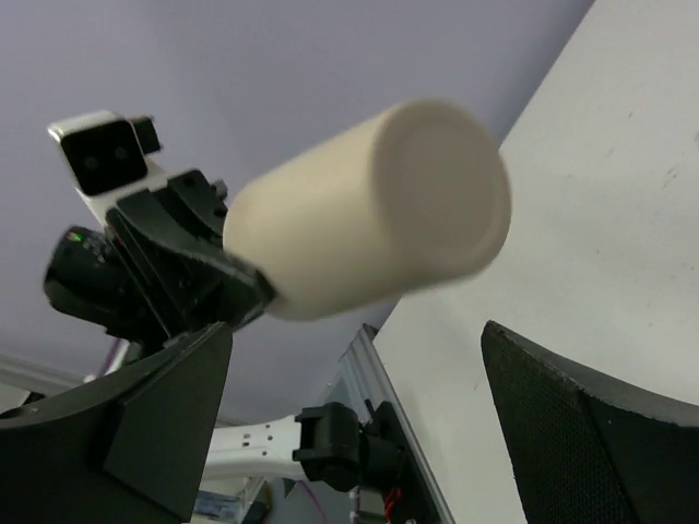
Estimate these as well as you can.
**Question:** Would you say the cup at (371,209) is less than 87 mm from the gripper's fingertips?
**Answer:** Yes

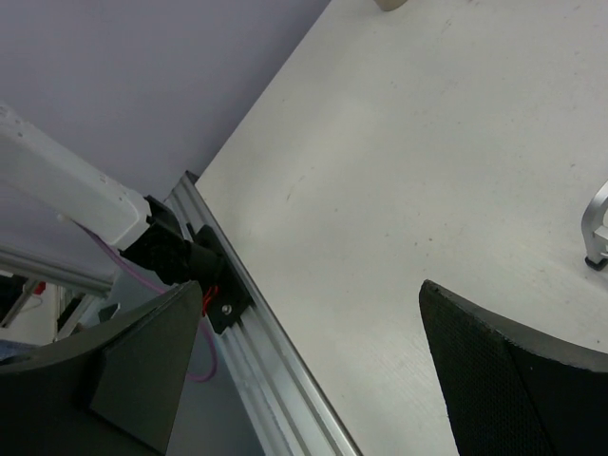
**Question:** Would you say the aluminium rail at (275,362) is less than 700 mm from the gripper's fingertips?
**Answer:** Yes

